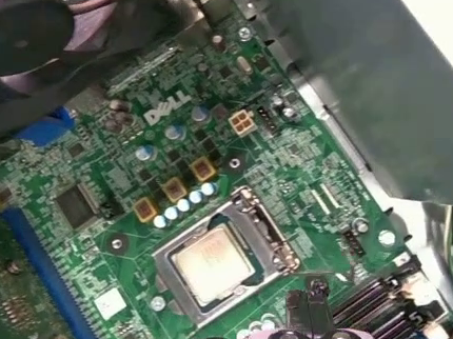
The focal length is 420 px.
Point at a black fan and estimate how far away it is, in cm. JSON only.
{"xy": [23, 48], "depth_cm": 13.4}
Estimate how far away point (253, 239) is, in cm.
21.4
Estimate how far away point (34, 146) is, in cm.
22.6
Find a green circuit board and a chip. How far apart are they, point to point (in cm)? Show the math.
Green circuit board: at (77, 187), depth ≈ 22.2 cm
Chip: at (77, 211), depth ≈ 22.0 cm
Gap in the image plane ≈ 1.2 cm
Depth gap = 22.2 − 22.0 = 0.2 cm
Straight-line distance = √(gap in the image plane² + depth gap²) = √(1.2² + 0.2²) = 1.2 cm
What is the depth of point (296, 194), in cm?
21.9
